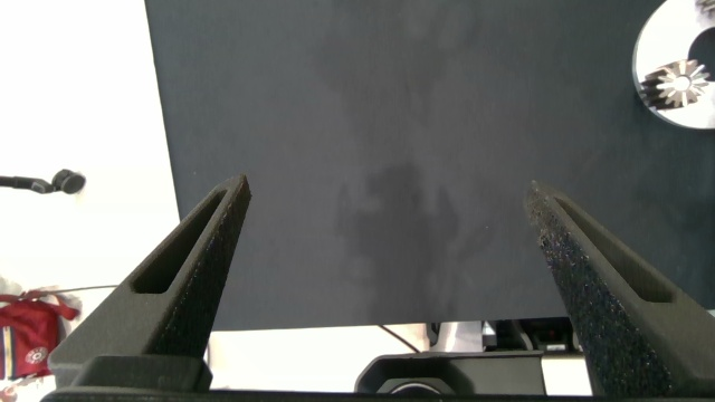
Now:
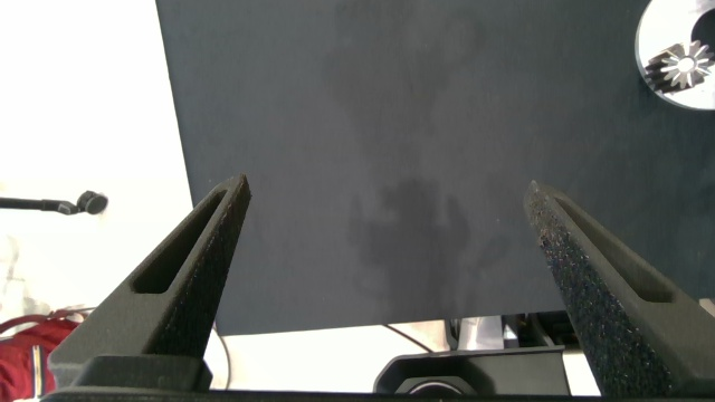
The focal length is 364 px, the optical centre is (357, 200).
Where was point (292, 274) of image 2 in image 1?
[277, 272]
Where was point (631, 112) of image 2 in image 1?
[625, 126]
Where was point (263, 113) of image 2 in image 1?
[253, 106]
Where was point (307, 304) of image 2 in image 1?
[292, 302]
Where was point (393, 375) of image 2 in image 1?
[375, 375]
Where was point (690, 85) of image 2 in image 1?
[684, 104]
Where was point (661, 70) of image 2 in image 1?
[657, 87]
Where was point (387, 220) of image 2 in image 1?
[376, 222]
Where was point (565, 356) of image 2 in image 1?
[544, 361]
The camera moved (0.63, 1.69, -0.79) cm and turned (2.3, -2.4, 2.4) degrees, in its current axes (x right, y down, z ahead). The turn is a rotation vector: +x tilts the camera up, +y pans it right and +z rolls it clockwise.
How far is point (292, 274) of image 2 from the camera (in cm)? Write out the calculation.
Match in image 1: (277, 272)
Lens distortion: small
Corrected for the turn = (277, 272) rotated by (-2.3, 2.4, -2.4) degrees = (296, 290)
Disparity in y = 290 - 274 = 16 px
Pixels from centre = 290 - 200 = 90 px
Depth = (focal length * move down - pixels from centre * move ahead) / disparity = (364 * 1.69 - 90 * (-0.79)) / 16 = (615.16 - (-71.1)) / 16 = 686.26 / 16 = 42.9 cm
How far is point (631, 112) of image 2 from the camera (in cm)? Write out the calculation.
Match in image 1: (625, 126)
Lens distortion: small
Corrected for the turn = (625, 126) rotated by (-2.3, 2.4, -2.4) degrees = (644, 127)
Disparity in y = 127 - 112 = 15 px
Pixels from centre = 127 - 200 = -73 px
Depth = (focal length * move down - pixels from centre * move ahead) / disparity = (364 * 1.69 - (-73) * (-0.79)) / 15 = (615.16 - 57.67) / 15 = 557.49 / 15 = 37.2 cm
